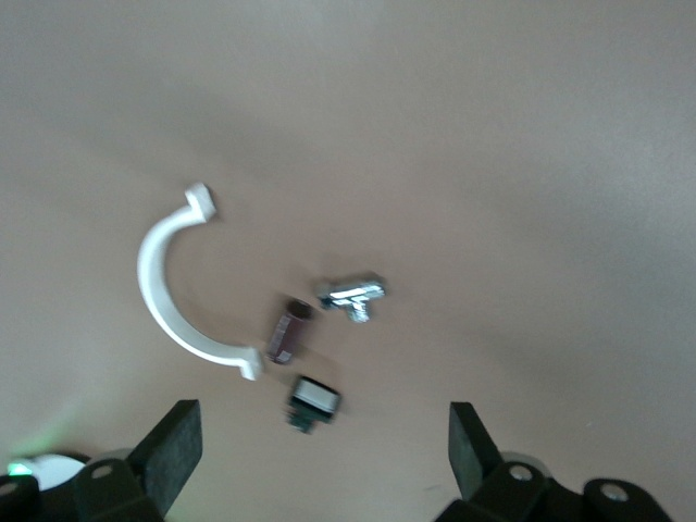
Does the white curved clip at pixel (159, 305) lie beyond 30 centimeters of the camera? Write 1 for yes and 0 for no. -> 1
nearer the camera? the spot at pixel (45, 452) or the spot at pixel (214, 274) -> spot at pixel (214, 274)
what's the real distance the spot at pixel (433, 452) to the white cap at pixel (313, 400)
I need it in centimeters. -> 14.8
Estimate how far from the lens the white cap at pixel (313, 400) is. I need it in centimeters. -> 42.9
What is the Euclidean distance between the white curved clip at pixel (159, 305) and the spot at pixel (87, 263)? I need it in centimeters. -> 9.5
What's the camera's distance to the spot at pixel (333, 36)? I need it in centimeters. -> 31.9
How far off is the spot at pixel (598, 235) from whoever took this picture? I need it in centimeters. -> 34.1
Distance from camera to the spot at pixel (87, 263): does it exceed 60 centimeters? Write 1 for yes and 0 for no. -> 0
